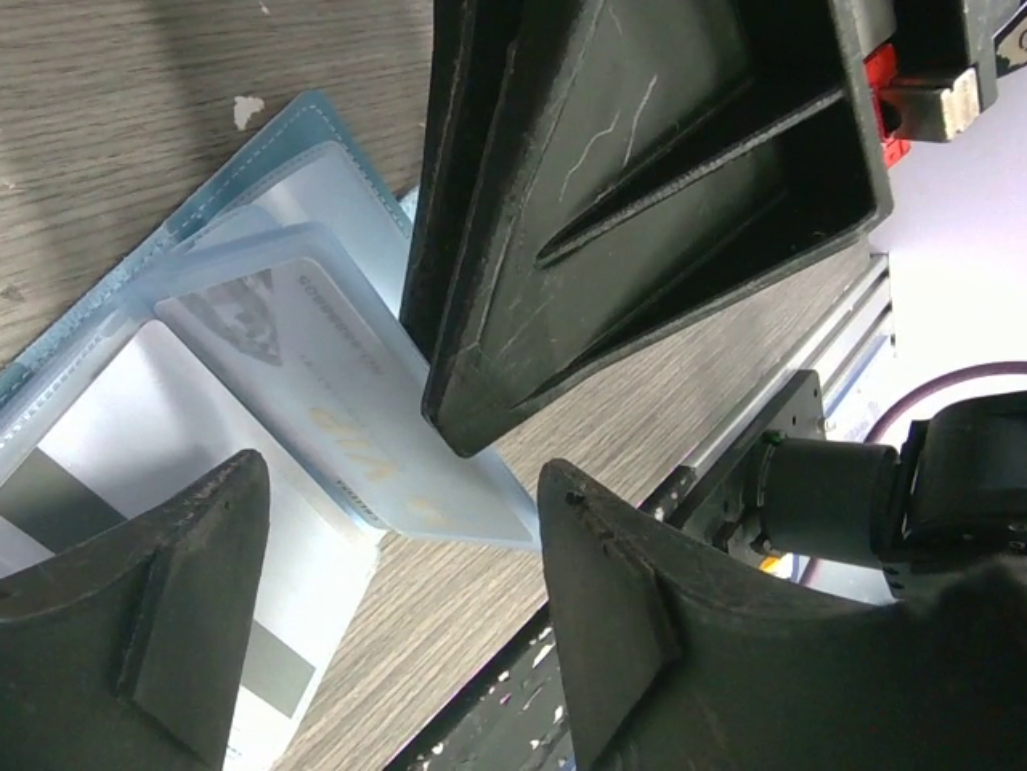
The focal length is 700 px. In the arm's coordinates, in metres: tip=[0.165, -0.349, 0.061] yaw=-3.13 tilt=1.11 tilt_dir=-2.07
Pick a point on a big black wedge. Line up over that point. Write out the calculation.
Big black wedge: pixel (633, 208)
Going straight down, the gripper lands at: (360, 469)
Offset right in the picture ≈ -0.006 m (measured parallel to the ground, though from here the point appears right of the landing spot)
Offset up in the picture ≈ 0.044 m
Picture right, in the arm's axes = (cos(yaw), sin(yaw)) = (cos(-3.13), sin(-3.13)) = (-1.000, -0.012)
Picture up, in the arm's axes = (-sin(yaw), cos(yaw)) = (0.012, -1.000)
Move = offset right × picture right + offset up × picture up = -0.006 × (-1.000, -0.012) + 0.044 × (0.012, -1.000) = (0.007, -0.044) m
Target = tip + move = (0.165, -0.349) + (0.007, -0.044) = (0.172, -0.393) m
Length of the move = √(0.007² + (-0.044)²) = 0.045 m
Already lined up (within 0.02 m)? 0.045 ≥ 0.02, so no
